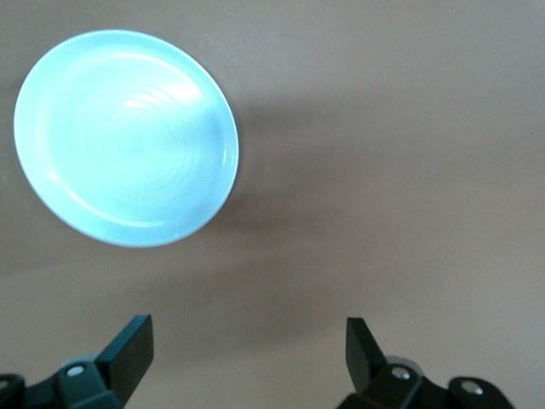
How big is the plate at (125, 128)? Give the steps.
Physical size ≈ 18.8 cm
Edge pixels: (53, 211), (199, 65)
Apparent size = √((199 − 53)² + (211 − 65)²) = 206 px
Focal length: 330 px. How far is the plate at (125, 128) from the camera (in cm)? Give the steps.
Distance = focal length × physical size ÷ apparent size = 330 × 18.8 ÷ 206 = 30.1 cm
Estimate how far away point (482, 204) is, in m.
0.368
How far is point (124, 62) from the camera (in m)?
0.279
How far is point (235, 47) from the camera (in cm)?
28.7
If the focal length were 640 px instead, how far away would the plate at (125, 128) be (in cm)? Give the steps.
Distance = focal length × physical size ÷ apparent size = 640 × 18.8 ÷ 206 = 58.4 cm
